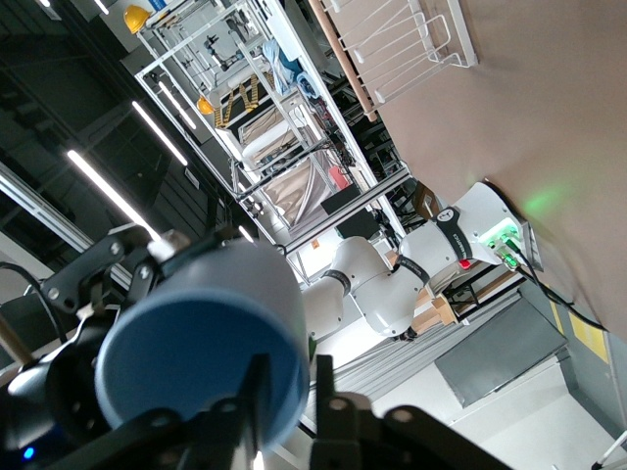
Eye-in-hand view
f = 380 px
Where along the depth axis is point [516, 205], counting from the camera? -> Around 819 mm
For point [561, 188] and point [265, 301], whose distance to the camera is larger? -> Point [561, 188]
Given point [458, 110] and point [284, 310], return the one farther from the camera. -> Point [458, 110]
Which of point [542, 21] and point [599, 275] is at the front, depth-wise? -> Point [542, 21]
